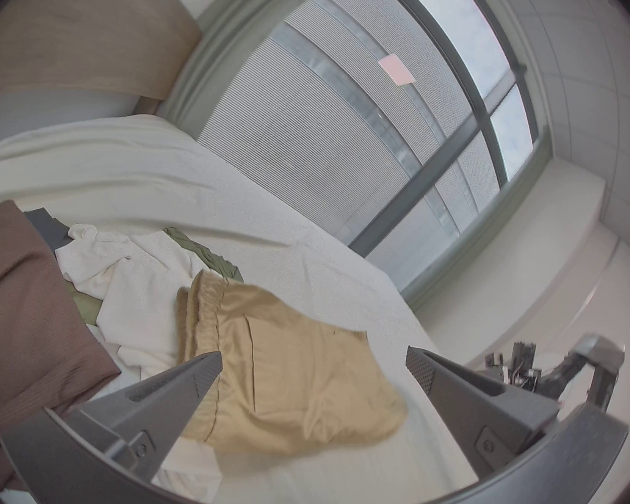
| camera range to the point at [143, 344] | 5 inches |
| the point at [353, 163] distance from viewpoint | 49 inches |
| the point at [215, 266] depth from viewpoint | 12 inches |
| real distance the point at [143, 344] to the point at [255, 415] | 5 inches |
| point-to-point distance the point at [215, 266]–the point at [167, 225] | 5 inches |
| depth reading for the point at [167, 225] | 12 inches |
| estimated depth of the point at [191, 214] | 15 inches |
| the point at [255, 415] camera range | 6 inches |
